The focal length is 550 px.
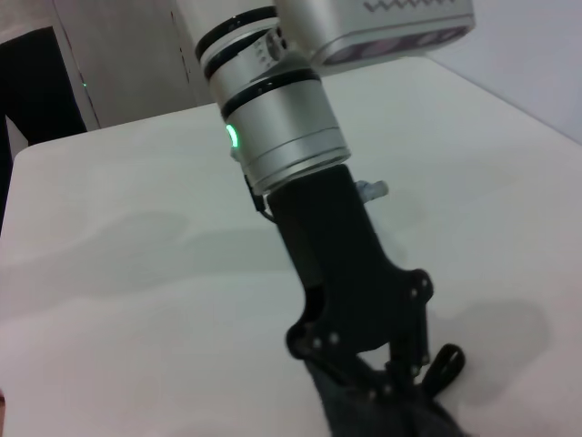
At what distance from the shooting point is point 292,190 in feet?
0.894

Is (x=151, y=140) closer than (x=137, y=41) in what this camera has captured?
Yes

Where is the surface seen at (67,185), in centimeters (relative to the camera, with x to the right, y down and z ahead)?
(-25.2, -3.8, 61.0)

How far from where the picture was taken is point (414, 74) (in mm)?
776

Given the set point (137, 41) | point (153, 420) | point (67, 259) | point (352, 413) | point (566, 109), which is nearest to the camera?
point (352, 413)

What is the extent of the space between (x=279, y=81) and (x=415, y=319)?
0.454ft

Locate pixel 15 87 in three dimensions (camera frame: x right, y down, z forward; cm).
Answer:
(-60.2, -28.1, 118.6)

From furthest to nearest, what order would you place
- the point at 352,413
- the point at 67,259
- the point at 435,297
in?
1. the point at 67,259
2. the point at 435,297
3. the point at 352,413

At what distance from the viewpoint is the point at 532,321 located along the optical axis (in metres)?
0.399

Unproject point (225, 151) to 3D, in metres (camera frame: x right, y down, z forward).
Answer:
(-0.084, -0.080, 0.644)

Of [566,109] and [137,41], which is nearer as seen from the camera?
[566,109]

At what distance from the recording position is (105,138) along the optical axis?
0.694 meters

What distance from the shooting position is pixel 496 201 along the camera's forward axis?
520mm

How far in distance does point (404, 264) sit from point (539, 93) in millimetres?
302

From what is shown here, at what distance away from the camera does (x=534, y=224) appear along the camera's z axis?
0.488 meters

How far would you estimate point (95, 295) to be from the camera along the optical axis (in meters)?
0.462

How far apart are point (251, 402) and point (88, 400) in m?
0.112

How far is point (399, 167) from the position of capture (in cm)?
58.2

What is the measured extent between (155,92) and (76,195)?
1.576 metres

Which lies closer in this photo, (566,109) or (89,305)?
(89,305)

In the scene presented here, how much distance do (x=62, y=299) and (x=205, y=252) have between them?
123 millimetres

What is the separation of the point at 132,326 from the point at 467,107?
1.554 feet

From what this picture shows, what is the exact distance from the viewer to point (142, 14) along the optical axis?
188.2 centimetres
